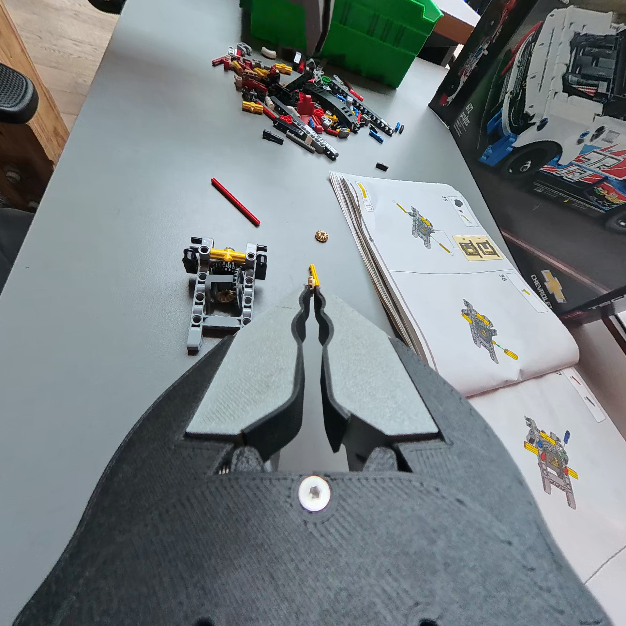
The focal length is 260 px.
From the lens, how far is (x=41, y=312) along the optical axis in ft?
0.52

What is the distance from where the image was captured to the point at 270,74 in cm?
35.1

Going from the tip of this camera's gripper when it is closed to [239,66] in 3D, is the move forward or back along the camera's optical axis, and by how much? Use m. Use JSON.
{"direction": "forward", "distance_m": 0.190}

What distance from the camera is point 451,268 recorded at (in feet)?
0.93

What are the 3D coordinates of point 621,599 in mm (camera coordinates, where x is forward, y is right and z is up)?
(176, 207, -192)

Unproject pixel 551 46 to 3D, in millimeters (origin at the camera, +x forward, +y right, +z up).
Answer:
(319, 290, 324)

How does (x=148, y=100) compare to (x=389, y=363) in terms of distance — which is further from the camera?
(x=148, y=100)

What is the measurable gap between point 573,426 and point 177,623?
1.056 feet

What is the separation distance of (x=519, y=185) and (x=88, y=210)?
470mm

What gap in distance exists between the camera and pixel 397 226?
0.29 metres

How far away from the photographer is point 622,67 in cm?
25.8

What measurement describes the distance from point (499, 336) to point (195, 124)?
0.38 metres

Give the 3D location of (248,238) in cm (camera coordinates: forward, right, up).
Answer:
(23.0, -5.6, 6.5)

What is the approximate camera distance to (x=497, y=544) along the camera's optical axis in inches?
1.72

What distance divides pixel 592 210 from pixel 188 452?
400mm

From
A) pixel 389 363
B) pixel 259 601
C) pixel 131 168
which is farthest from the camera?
pixel 131 168

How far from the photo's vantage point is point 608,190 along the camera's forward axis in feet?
0.85

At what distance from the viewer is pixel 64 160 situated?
211 millimetres

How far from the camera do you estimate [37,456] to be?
130mm

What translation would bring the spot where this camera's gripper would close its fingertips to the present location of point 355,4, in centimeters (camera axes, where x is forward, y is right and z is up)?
(22.8, 6.2, 43.3)

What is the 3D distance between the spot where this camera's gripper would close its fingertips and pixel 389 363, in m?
0.08

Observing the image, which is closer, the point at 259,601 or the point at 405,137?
the point at 259,601

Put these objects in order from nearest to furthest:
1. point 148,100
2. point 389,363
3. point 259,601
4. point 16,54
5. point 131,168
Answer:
point 259,601, point 389,363, point 131,168, point 148,100, point 16,54

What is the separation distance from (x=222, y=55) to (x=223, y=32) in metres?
0.07

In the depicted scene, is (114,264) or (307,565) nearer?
(307,565)

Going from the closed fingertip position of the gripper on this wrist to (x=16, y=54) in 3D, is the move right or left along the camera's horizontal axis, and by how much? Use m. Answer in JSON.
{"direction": "left", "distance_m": 0.720}

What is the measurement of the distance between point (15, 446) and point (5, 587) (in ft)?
0.18
